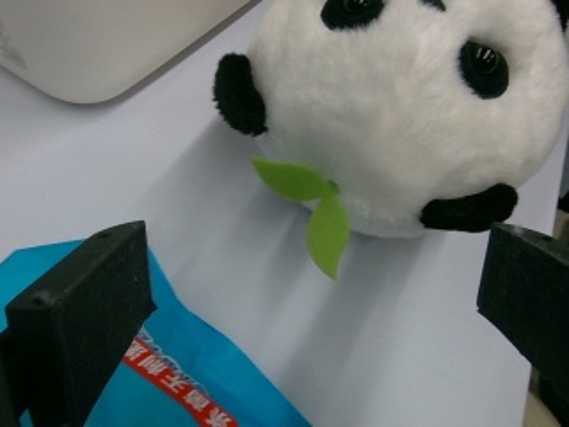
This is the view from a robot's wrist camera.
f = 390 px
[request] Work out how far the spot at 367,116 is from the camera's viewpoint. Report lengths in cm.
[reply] Roughly 13.4 cm.
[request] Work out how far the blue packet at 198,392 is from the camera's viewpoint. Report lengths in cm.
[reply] Roughly 11.6 cm.
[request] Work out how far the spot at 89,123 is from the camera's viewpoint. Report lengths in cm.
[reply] Roughly 22.3 cm.
